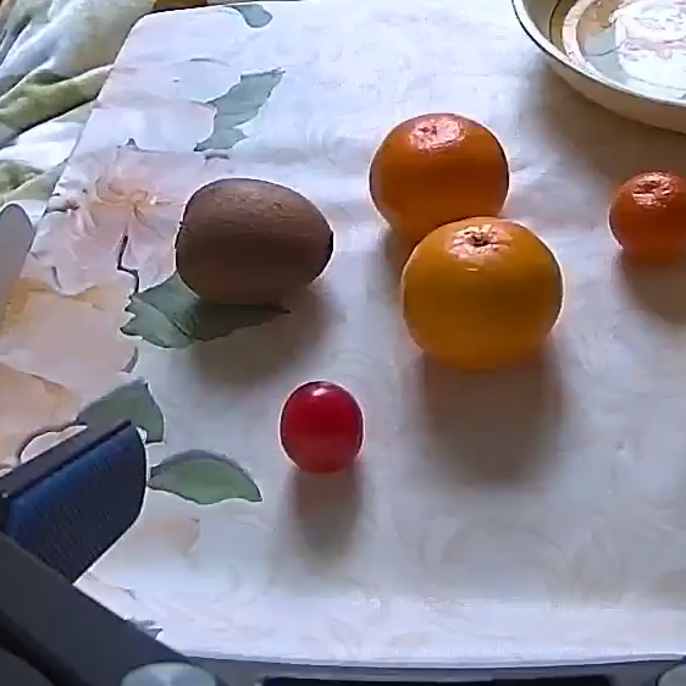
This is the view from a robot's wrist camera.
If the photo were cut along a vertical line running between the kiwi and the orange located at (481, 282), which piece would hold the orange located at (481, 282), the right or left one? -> Right
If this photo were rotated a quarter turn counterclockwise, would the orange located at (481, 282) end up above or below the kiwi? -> Above
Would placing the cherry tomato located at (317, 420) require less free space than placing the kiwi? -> Yes
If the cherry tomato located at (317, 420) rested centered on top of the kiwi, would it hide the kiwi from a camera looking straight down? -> No
